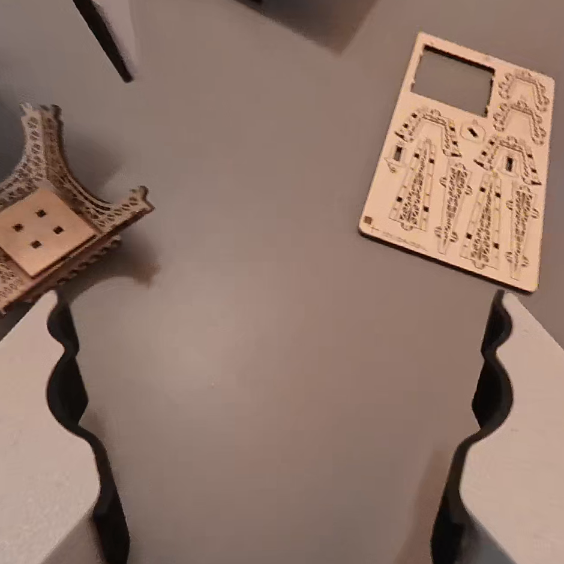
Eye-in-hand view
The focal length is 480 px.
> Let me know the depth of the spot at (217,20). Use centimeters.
It's roughly 30.3 centimeters from the lens.
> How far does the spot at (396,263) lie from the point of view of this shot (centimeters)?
Looks like 23.4 centimeters.
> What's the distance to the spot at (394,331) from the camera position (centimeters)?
The spot at (394,331) sits about 21.5 centimeters away.
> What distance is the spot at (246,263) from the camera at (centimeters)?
Approximately 22.2 centimeters.
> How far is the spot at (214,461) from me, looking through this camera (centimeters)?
Somewhere near 17.6 centimeters.
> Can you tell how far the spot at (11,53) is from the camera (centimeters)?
Looks like 26.6 centimeters.
